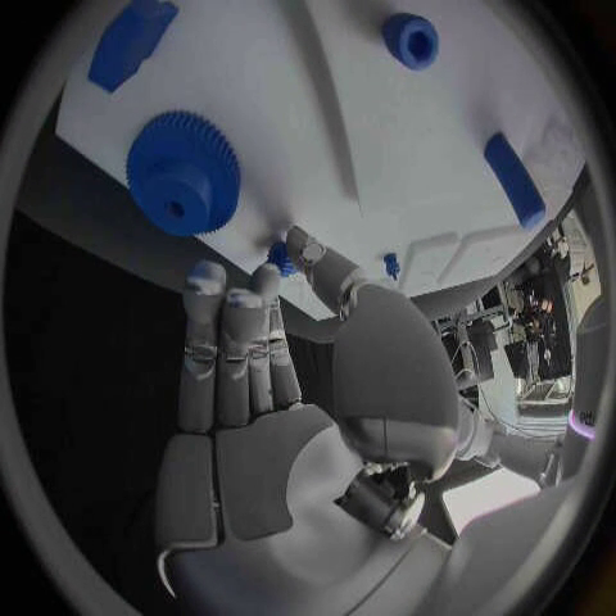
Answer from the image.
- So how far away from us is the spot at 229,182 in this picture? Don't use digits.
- seven centimetres
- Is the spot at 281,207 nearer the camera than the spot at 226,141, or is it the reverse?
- the spot at 226,141
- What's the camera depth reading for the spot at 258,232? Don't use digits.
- twelve centimetres
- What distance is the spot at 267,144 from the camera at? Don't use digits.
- seven centimetres
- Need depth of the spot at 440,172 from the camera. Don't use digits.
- seven centimetres
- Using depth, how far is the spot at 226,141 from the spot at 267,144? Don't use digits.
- two centimetres
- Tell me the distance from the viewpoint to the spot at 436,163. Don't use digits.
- seven centimetres
